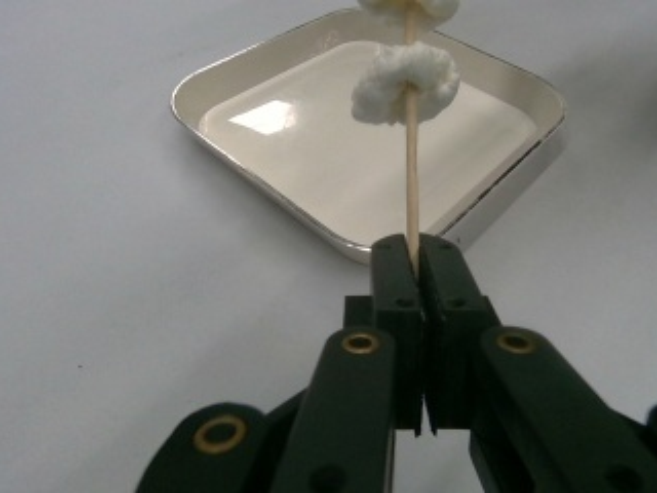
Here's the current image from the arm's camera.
What is the distance between the camera and the surface at (426,313)? Measure in millimetres. Digits only.

84

What is the distance between the camera and the surface at (161,198)? Measure in millimetres. Digits only.

199

What is the distance between the camera and the surface at (206,241)? Measure in millimetres. Digits only.

183

What is the distance between the camera and the surface at (120,344)? Measure in millimetres. Digits only.

156

